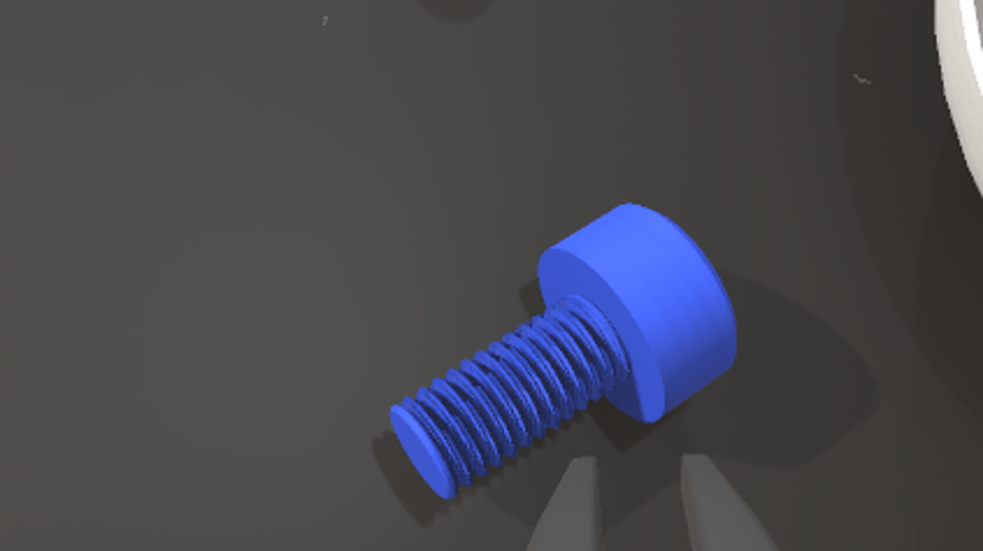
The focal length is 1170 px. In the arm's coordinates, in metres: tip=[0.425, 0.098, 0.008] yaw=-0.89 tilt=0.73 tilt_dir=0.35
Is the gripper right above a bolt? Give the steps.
Bolt: pixel (584, 345)
Going straight down, the gripper lands at: (522, 504)
Gap right in the picture: about 0.006 m
Gap up in the picture: about 0.026 m
Picture right, in the arm's axes = (cos(yaw), sin(yaw)) = (cos(-0.89), sin(-0.89)) = (0.629, -0.777)
Picture up, in the arm's axes = (-sin(yaw), cos(yaw)) = (0.777, 0.629)
Move = gap right * picture right + gap up * picture up = 0.006 * (0.629, -0.777) + 0.026 * (0.777, 0.629) = (0.024, 0.012) m
New position = tip + move = (0.425, 0.098) + (0.024, 0.012) = (0.449, 0.110) m
Length of the move = sqrt(0.024^2 + 0.012^2) = 0.027 m
Lined up (within 0.02 m)? 0.027 >= 0.02, so no
